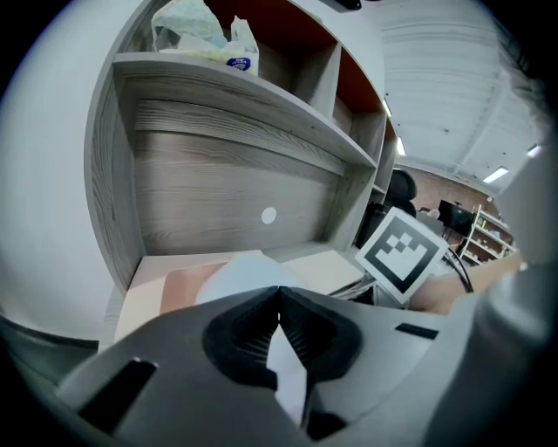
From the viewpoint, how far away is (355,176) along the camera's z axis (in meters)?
0.431

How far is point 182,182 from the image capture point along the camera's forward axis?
21.2 centimetres

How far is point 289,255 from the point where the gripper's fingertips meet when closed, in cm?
29.8

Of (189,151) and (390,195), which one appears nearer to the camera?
(189,151)

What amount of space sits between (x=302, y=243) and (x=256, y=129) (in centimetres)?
39.9

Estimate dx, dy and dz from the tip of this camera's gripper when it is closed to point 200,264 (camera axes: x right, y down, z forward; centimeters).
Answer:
(-14.7, 1.9, 9.8)

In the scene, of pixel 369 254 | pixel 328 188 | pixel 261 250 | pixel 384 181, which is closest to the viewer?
pixel 369 254

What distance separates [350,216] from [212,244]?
1.539ft

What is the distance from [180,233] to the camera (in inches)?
9.58

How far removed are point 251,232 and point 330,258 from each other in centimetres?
27.1

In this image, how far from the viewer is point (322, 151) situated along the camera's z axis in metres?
0.353

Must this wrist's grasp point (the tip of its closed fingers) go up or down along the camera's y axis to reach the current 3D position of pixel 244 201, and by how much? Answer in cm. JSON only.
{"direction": "up", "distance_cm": 10.6}

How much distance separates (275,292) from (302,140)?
1.120 ft

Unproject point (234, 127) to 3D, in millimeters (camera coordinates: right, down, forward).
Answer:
(-86, -183, 212)

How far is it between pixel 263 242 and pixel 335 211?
32.0 centimetres

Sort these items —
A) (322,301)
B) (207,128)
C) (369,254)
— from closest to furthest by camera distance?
(322,301)
(369,254)
(207,128)

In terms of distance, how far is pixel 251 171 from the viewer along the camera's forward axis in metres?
0.283

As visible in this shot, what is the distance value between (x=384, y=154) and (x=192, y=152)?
783 mm

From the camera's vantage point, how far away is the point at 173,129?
6.32 inches

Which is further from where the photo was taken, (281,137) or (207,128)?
(281,137)

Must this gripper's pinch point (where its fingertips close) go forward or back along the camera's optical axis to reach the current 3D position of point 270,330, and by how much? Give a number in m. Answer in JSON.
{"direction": "back", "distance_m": 0.020}

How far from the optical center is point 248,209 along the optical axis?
0.318 meters

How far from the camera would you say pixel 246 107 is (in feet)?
0.571

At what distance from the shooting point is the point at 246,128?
8.86 inches

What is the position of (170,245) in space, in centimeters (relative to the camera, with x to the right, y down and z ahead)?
(-23.7, 4.9, 23.8)

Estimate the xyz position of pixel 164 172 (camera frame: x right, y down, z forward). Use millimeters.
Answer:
(-208, -93, 185)

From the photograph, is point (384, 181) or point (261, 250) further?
point (384, 181)
